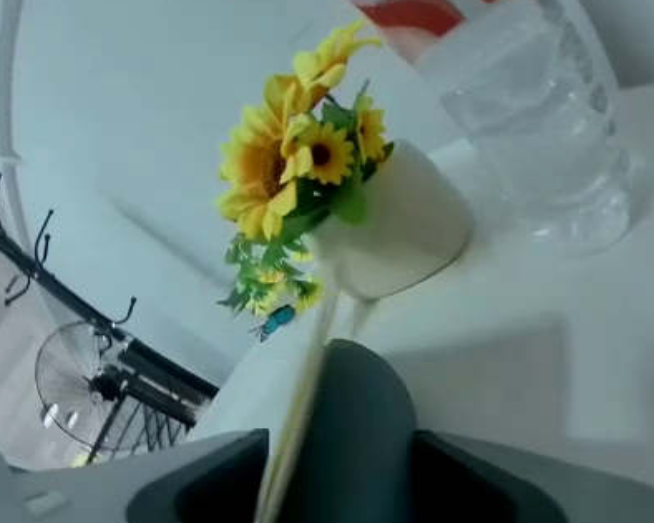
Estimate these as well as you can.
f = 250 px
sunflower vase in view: Y
